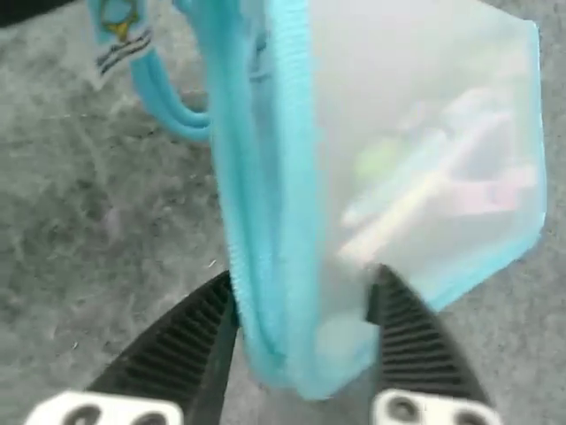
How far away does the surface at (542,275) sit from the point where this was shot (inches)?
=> ~9.6 inches
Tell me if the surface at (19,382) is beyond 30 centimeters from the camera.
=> no
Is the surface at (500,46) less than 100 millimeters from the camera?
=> no
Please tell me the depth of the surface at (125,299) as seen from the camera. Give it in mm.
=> ~172 millimeters
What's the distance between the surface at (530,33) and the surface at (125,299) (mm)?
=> ~271 millimeters
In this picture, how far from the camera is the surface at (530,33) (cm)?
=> ~24.2 centimeters
